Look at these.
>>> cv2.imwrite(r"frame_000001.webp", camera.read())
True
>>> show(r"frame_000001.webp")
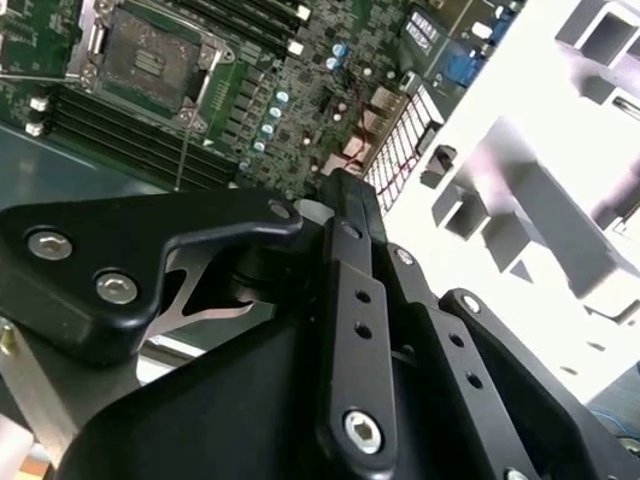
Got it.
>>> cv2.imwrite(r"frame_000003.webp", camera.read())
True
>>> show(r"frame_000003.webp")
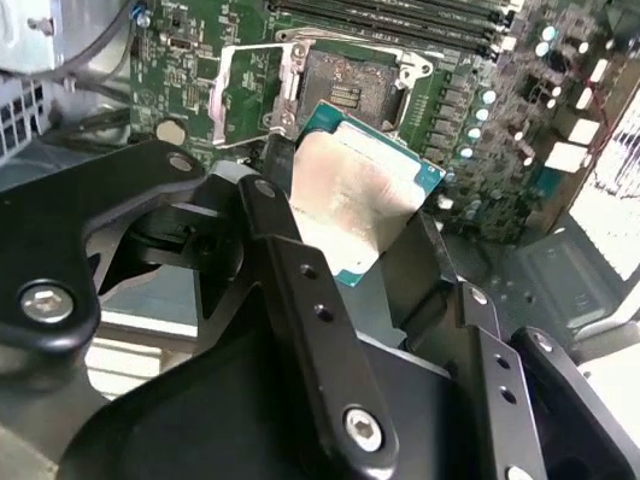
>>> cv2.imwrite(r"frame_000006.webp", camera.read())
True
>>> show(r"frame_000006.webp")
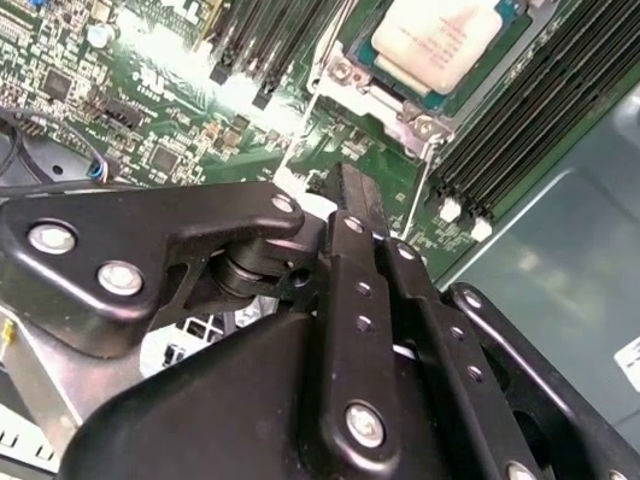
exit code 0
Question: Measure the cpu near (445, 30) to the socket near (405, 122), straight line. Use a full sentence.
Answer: Taking depth into account, the cpu near (445, 30) and the socket near (405, 122) are 4.2 centimetres apart.

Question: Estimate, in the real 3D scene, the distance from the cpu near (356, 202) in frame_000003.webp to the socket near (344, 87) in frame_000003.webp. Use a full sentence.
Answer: The distance from the cpu near (356, 202) in frame_000003.webp to the socket near (344, 87) in frame_000003.webp is 18.7 centimetres.

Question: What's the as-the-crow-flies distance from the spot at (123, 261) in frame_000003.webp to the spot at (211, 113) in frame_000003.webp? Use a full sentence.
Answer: A straight line from the spot at (123, 261) in frame_000003.webp to the spot at (211, 113) in frame_000003.webp would be 18.2 centimetres long.

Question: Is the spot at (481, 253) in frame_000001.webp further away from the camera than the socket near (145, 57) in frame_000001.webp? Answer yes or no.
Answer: yes

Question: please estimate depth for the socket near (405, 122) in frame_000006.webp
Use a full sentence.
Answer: The range from the camera to the socket near (405, 122) in frame_000006.webp is 22.0 centimetres.

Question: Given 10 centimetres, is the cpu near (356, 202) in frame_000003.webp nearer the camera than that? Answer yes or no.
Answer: no

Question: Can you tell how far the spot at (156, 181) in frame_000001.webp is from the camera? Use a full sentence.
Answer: From the lens, the spot at (156, 181) in frame_000001.webp is about 36.9 centimetres away.

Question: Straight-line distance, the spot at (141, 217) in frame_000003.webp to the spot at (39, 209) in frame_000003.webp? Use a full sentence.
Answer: The straight-line distance between the spot at (141, 217) in frame_000003.webp and the spot at (39, 209) in frame_000003.webp is 2.5 centimetres.

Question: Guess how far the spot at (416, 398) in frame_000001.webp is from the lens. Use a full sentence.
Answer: The image puts the spot at (416, 398) in frame_000001.webp at a depth of 8.4 centimetres.

